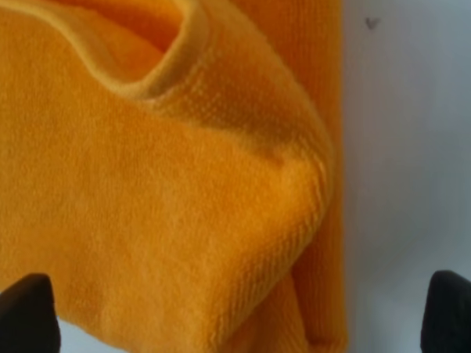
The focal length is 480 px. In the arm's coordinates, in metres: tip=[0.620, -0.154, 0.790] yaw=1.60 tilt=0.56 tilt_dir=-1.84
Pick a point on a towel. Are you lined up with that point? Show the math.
Towel: at (156, 156)
Where the gripper would land: (256, 264)
Gap right in the picture: about -0.048 m
Gap up in the picture: about 0.020 m
Picture right, in the arm's axes = (cos(yaw), sin(yaw)) = (cos(1.60), sin(1.60)) = (-0.029, 1.000)
Picture up, in the arm's axes = (-sin(yaw), cos(yaw)) = (-1.000, -0.029)
Move = gap right * picture right + gap up * picture up = -0.048 * (-0.029, 1.000) + 0.020 * (-1.000, -0.029) = (-0.019, -0.049) m
Target = tip + move = (0.620, -0.154) + (-0.019, -0.049) = (0.601, -0.203) m
Length of the move = sqrt((-0.019)^2 + (-0.049)^2) = 0.053 m
Lined up (within 0.02 m)? 0.053 >= 0.02, so no
